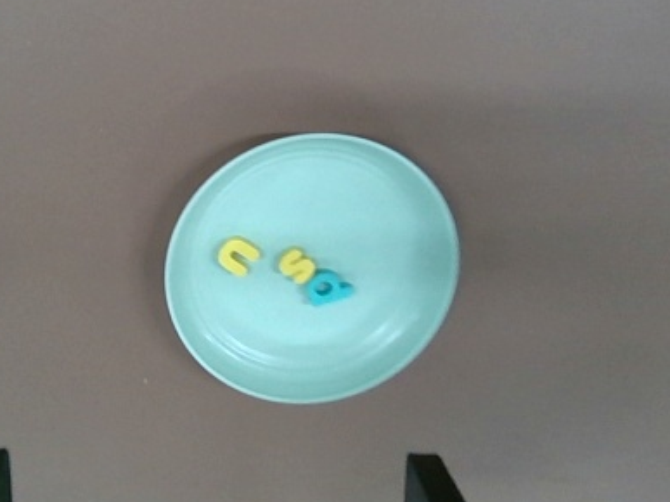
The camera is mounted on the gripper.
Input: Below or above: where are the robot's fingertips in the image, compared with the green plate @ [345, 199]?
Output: below
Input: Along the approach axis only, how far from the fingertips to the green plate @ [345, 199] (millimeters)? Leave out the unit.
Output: 296
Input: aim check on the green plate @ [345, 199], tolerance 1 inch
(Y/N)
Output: N
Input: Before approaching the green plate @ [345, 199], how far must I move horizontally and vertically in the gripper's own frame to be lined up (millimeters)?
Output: right 72 / up 42
